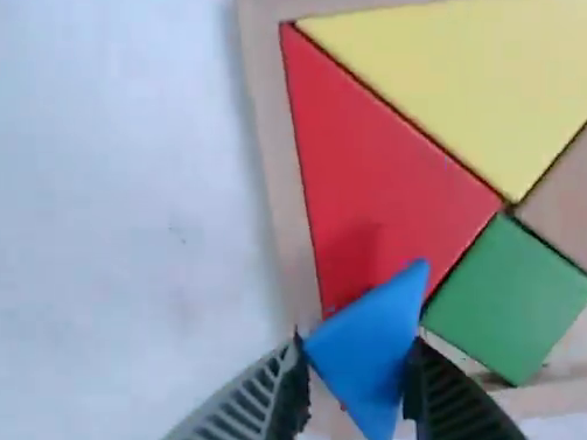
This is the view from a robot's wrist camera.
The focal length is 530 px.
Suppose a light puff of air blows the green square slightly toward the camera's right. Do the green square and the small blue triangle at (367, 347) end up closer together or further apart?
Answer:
further apart
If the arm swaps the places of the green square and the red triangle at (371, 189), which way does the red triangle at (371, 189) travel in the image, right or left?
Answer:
right
